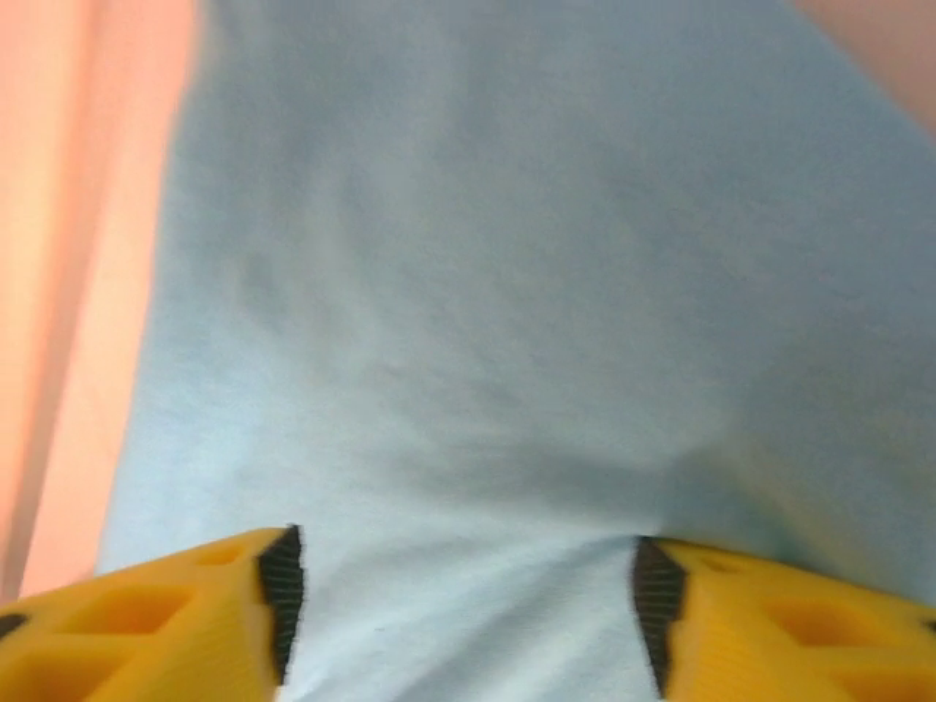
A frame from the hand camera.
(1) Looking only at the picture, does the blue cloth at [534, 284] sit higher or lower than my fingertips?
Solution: higher
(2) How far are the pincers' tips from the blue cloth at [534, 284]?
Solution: 4.5 centimetres
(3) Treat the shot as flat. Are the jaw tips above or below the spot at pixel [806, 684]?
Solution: above
